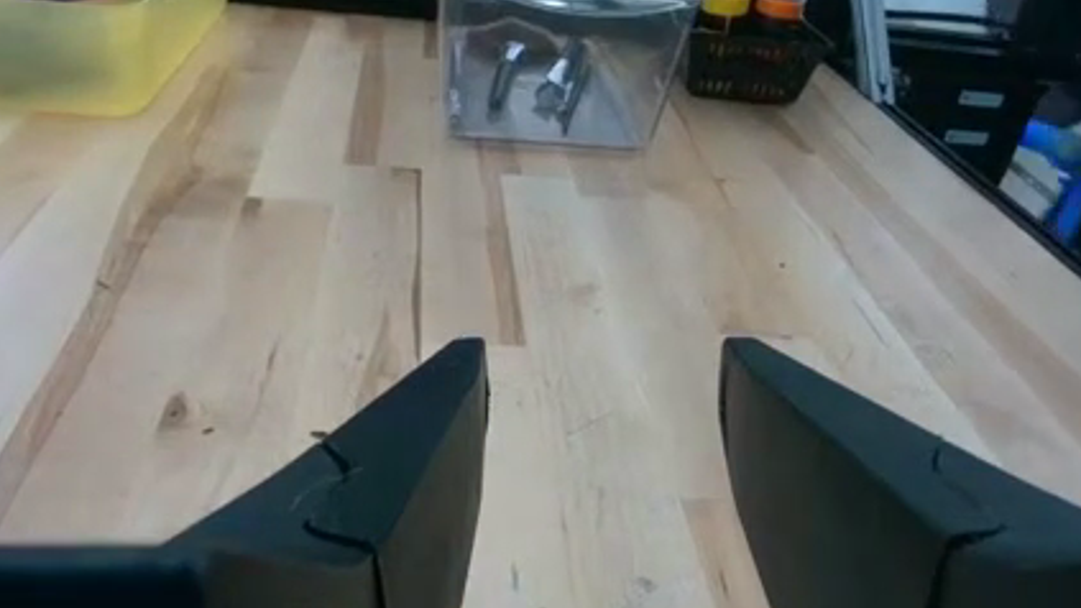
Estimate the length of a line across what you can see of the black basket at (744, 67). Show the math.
Actual size ≈ 5.1 cm
Edge pixels: (756, 103), (758, 37)
Size in the image = √((758 - 756)² + (103 - 37)²) = 66 px
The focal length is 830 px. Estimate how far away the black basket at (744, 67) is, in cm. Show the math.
Depth = focal length × actual size / size in the image = 830 × 5.1 / 66 = 64.1 cm
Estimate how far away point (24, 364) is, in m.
0.29
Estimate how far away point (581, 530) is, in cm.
26.3
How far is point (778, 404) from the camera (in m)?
0.09
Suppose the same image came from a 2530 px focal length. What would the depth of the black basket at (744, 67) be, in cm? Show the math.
Depth = focal length × actual size / size in the image = 2530 × 5.1 / 66 = 195.5 cm
